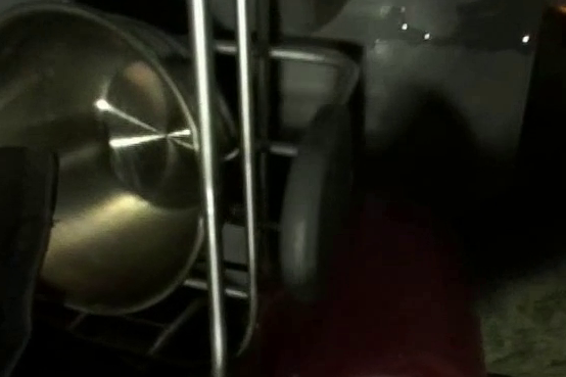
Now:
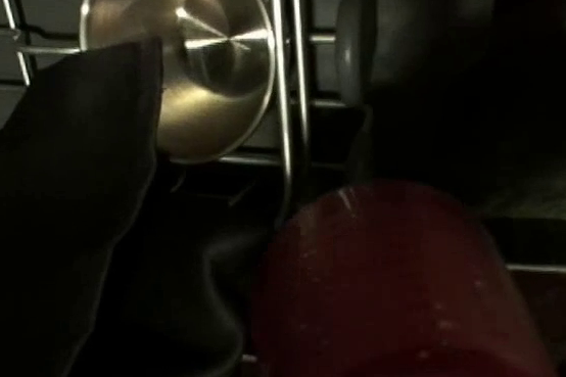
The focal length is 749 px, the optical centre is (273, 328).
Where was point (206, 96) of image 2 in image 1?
[135, 206]
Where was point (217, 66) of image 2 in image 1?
[150, 169]
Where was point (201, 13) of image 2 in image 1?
[129, 104]
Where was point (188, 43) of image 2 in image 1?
[113, 140]
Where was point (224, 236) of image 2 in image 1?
out of view
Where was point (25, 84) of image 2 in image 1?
out of view
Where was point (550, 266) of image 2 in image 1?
out of view
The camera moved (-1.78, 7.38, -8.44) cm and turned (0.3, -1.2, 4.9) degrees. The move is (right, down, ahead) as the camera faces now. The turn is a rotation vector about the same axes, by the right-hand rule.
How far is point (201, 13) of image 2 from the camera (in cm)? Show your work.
Match in image 1: (129, 104)
Lens distortion: small
Without the rotation = (129, 104) rotated by (-0.3, 1.2, -4.9) degrees = (127, 122)
Disparity in y = 122 - 13 = 109 px
Pixels from centre = 122 - 328 = -206 px
Depth = (focal length * move down - pixels from centre * move ahead) / disparity = (749 * 7.38 - (-206) * (-8.44)) / 109 = (5527.62 - 1738.64) / 109 = 3788.98 / 109 = 34.8 cm
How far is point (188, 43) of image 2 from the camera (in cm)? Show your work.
Match in image 1: (113, 140)
Lens distortion: small
Without the rotation = (113, 140) rotated by (-0.3, 1.2, -4.9) degrees = (114, 159)
Disparity in y = 159 - 43 = 116 px
Pixels from centre = 159 - 328 = -169 px
Depth = (focal length * move down - pixels from centre * move ahead) / disparity = (749 * 7.38 - (-169) * (-8.44)) / 116 = (5527.62 - 1426.36) / 116 = 4101.26 / 116 = 35.4 cm
